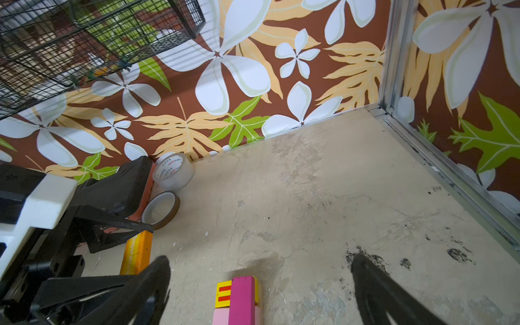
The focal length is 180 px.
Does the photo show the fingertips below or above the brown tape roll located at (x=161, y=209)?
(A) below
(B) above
A

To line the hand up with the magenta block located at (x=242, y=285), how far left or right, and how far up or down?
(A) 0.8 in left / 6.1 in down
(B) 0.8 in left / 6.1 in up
A

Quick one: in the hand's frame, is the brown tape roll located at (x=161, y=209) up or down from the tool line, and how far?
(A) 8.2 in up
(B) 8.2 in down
B

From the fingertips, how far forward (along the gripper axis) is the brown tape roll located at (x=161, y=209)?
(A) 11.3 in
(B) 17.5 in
A

